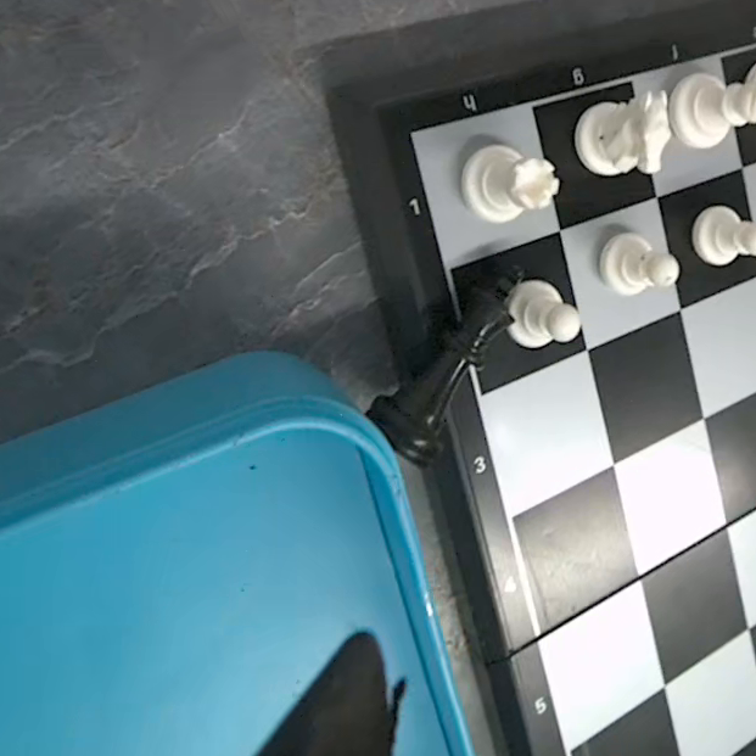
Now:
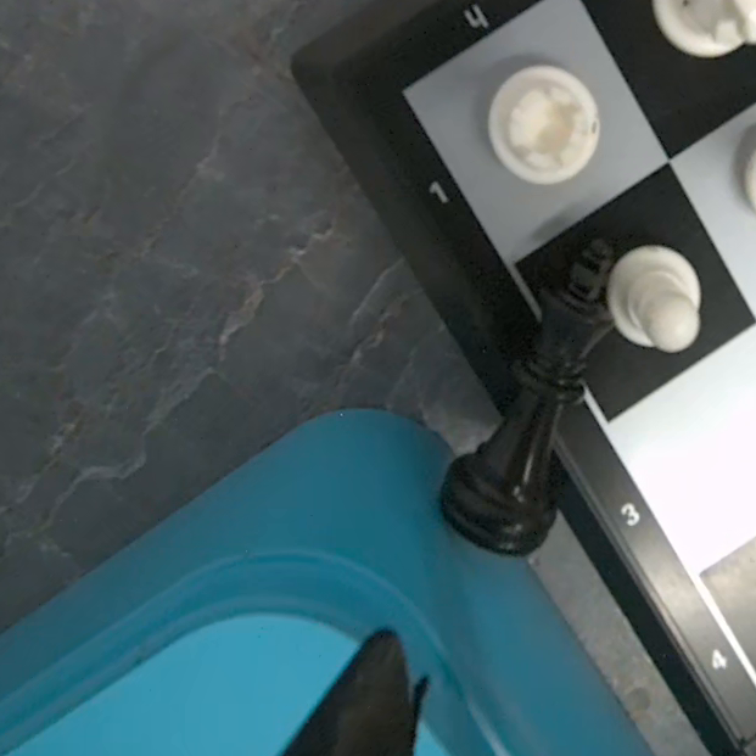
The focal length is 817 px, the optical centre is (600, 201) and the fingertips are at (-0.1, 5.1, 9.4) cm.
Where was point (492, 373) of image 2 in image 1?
[410, 341]
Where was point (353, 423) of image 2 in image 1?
[280, 362]
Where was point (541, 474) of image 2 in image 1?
[441, 416]
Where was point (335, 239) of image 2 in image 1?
[305, 220]
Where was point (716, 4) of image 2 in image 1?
[627, 145]
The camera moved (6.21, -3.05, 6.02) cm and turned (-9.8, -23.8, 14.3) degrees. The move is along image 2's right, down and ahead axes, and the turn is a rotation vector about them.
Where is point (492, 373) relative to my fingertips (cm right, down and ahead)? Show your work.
In image 1: (410, 341)
Lens distortion: small
Without the rotation = (410, 341) rotated by (9.8, 23.8, -14.3) degrees = (775, 198)
Disparity in x = 775 - 492 = 283 px
Pixels from centre = 775 - 600 = 175 px
Depth = (focal length * move right - pixels from centre * move ahead) / disparity = (817 * 6.21 - 175 * 6.02) / 283 = (5073.57 - 1053.5) / 283 = 4020.07 / 283 = 14.2 cm
Right of the camera ~ -1.9 cm
Down from the camera ~ 2.8 cm
Offset = (right, down, depth) - fingertips = (-1.9, 2.8, 14.2) - (-0.1, 5.1, 9.4) = (-1.8, -2.3, 4.8) cm
Between the fingers? no
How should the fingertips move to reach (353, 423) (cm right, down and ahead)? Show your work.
In image 1: (280, 362)
Lens distortion: small
Without the rotation = (280, 362) rotated by (9.8, 23.8, -14.3) degrees = (663, 241)
Disparity in x = 663 - 353 = 310 px
Pixels from centre = 663 - 600 = 63 px
Depth = (focal length * move right - pixels from centre * move ahead) / disparity = (817 * 6.21 - 63 * 6.02) / 310 = (5073.57 - 379.26) / 310 = 4694.31 / 310 = 15.1 cm
Right of the camera ~ -4.6 cm
Down from the camera ~ 3.8 cm
Offset = (right, down, depth) - fingertips = (-4.6, 3.8, 15.1) - (-0.1, 5.1, 9.4) = (-4.5, -1.3, 5.7) cm
Between the fingers? no
